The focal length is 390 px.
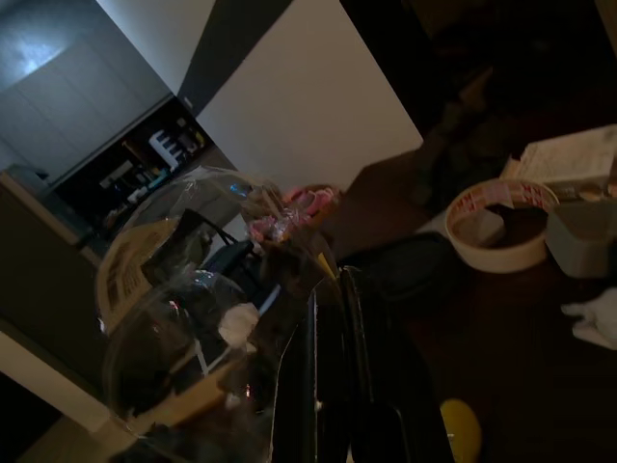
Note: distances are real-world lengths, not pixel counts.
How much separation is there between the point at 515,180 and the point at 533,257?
0.273 ft

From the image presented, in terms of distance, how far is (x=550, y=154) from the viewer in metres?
0.348

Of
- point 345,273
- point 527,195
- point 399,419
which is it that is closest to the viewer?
point 399,419

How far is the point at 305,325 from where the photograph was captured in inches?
3.38

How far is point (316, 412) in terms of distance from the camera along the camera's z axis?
0.219ft

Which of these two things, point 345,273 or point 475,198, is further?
point 475,198

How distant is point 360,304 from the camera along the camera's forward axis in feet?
0.280

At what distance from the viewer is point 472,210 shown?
13.77 inches

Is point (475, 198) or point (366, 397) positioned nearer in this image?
point (366, 397)

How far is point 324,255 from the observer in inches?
4.91

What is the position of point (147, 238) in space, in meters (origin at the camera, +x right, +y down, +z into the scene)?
(-0.052, 0.004, 0.128)

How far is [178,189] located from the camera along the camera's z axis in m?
0.134

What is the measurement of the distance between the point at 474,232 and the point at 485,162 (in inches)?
3.60

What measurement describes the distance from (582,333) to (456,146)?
20.6 cm

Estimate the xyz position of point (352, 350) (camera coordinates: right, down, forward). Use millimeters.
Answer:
(9, 24, 75)

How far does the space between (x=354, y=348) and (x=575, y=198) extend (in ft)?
1.045

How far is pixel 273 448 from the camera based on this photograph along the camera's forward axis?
67mm

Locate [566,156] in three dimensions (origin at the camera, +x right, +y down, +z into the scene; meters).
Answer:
(0.224, -0.061, 0.335)

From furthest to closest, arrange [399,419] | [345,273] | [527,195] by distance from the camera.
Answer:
[527,195] → [345,273] → [399,419]

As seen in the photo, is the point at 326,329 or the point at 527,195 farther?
the point at 527,195

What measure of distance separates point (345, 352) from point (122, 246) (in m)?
0.084

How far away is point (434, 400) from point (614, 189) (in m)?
0.306

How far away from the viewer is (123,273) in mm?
126
